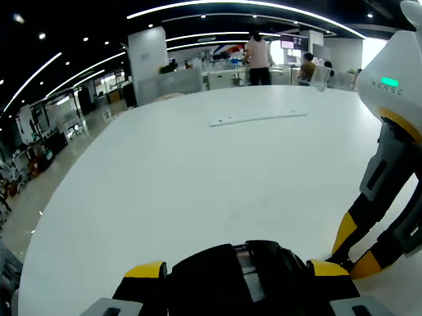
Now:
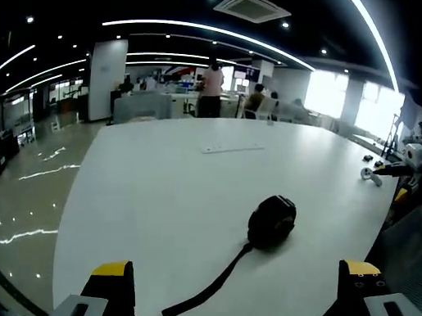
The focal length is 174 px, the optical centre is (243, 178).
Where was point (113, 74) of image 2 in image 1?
[154, 60]
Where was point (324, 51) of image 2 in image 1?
[370, 15]
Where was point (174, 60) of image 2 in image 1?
[219, 40]
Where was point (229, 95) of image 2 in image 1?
[283, 68]
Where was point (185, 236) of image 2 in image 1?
[111, 266]
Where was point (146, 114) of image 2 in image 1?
[173, 90]
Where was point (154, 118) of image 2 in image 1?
[181, 94]
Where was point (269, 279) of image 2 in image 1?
out of view
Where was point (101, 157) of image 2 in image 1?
[99, 145]
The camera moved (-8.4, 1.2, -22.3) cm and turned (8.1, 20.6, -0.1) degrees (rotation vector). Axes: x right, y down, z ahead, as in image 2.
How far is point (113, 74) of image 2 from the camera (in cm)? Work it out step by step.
Match in image 1: (154, 60)
Lens distortion: too large to triangulate
Depth ≈ 328.9 cm
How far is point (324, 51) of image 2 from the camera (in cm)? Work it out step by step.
Match in image 1: (370, 15)
Lens distortion: too large to triangulate
Depth ≈ 345.7 cm
